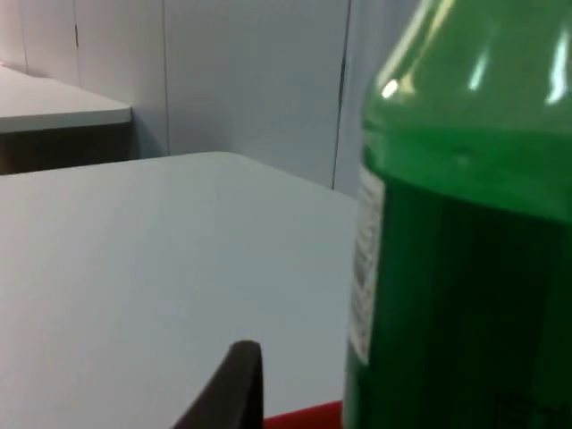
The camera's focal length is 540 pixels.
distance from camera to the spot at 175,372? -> 288 mm
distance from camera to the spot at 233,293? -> 372 mm
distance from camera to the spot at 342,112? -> 565 mm
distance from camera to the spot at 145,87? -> 910 mm
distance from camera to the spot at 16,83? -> 1182 mm
